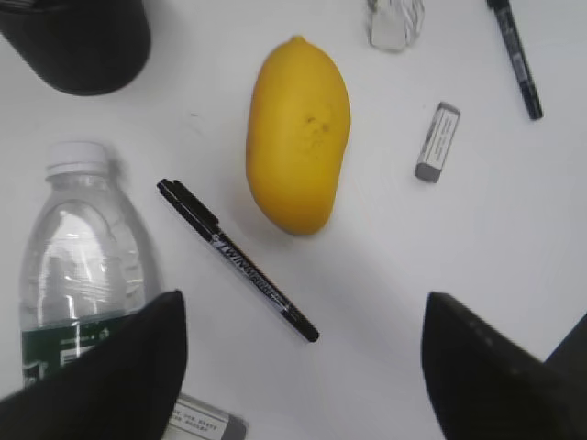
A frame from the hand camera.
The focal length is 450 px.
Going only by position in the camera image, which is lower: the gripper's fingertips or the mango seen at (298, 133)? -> The gripper's fingertips
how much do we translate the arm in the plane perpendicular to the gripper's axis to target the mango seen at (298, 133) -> Left 0.0 inches / up 0.9 inches
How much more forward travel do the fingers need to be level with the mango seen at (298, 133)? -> Roughly 5.8 inches
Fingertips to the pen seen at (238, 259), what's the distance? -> Roughly 6.4 inches
